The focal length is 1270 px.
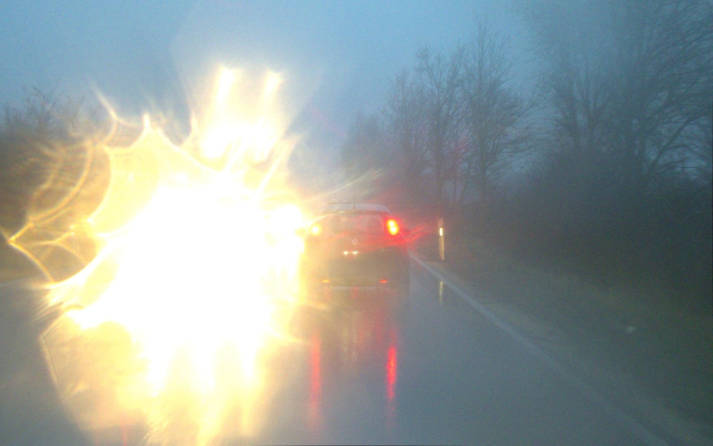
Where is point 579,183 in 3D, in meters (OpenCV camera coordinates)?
(5.86, -0.89, 33.08)

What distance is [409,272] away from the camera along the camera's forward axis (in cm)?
1825

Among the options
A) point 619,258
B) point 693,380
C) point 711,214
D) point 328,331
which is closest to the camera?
point 693,380

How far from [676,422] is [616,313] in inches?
378

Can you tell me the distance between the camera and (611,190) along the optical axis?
92.4ft

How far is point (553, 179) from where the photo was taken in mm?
33484

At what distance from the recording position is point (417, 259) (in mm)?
18065

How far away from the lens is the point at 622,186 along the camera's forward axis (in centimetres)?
2705

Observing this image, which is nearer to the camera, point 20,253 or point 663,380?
point 663,380

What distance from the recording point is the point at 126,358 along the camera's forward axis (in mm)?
12032

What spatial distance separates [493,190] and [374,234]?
32.9m

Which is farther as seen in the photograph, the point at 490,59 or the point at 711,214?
the point at 490,59

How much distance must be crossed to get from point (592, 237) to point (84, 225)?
40.7 ft

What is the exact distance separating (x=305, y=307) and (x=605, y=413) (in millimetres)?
9096

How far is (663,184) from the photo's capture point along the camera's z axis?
22.4 m

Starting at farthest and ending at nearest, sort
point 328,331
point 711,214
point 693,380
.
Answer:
point 711,214, point 328,331, point 693,380

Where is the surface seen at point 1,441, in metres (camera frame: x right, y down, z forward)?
(-2.22, 1.39, 8.01)

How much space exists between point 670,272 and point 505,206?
25.2 metres

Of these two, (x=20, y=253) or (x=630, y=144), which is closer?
(x=630, y=144)

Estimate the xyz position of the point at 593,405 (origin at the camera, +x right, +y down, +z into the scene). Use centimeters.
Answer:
(185, 143, 983)

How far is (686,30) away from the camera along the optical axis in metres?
24.6

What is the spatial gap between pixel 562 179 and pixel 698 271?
11.6 meters

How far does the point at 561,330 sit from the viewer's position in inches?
609
